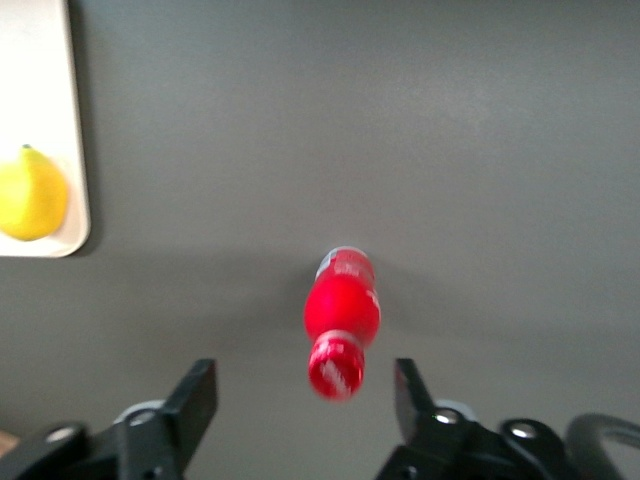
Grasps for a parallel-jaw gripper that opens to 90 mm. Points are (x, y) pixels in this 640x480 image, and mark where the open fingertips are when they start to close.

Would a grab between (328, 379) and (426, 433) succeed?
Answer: No

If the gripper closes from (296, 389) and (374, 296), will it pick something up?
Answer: Yes

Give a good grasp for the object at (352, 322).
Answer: [[294, 330], [384, 339]]

